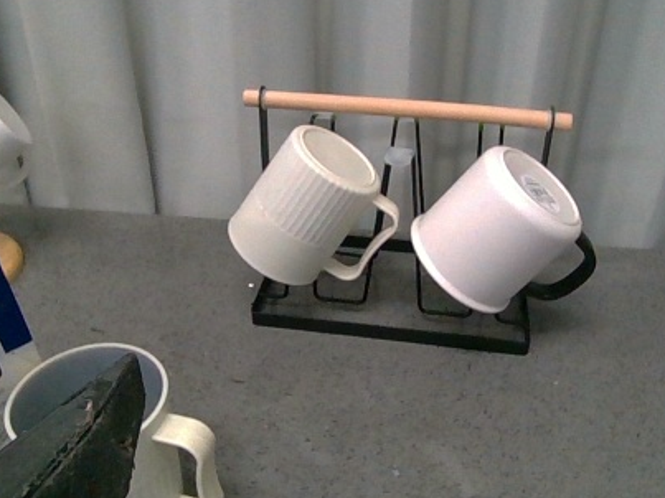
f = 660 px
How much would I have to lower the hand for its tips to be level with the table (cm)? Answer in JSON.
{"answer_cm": 28.1}
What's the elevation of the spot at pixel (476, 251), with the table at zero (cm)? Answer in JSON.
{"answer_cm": 11.2}
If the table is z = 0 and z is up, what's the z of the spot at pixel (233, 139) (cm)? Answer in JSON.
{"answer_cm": 9.1}
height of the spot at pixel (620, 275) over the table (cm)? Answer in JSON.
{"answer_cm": 0.0}
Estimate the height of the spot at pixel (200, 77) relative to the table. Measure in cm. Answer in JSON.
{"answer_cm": 15.1}
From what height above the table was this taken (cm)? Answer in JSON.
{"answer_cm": 35.1}
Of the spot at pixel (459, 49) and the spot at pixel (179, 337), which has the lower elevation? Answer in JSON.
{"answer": "spot at pixel (179, 337)"}
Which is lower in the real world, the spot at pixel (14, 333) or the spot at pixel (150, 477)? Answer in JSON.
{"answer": "spot at pixel (150, 477)"}
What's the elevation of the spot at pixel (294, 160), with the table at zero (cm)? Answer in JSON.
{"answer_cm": 15.9}
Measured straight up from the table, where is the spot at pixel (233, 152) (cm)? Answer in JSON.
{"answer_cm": 7.7}
